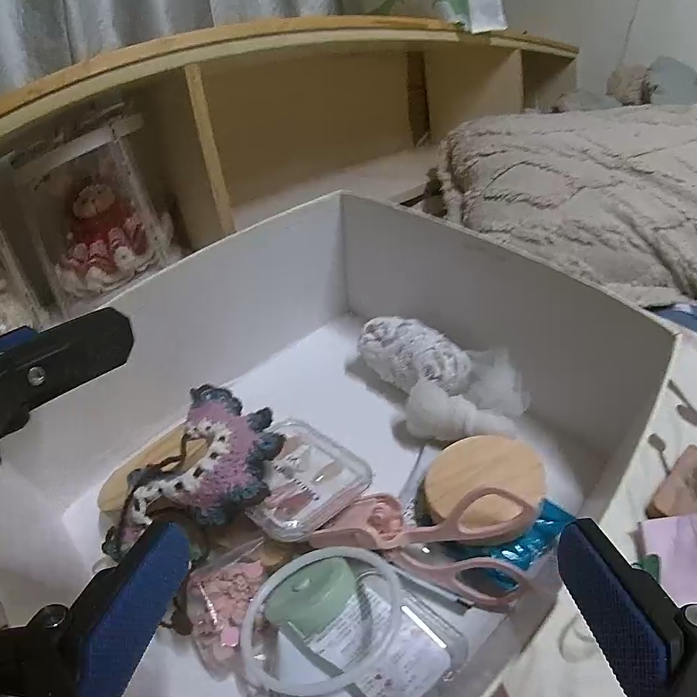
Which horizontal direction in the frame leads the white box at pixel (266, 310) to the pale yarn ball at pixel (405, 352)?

right

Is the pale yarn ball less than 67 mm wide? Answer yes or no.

yes

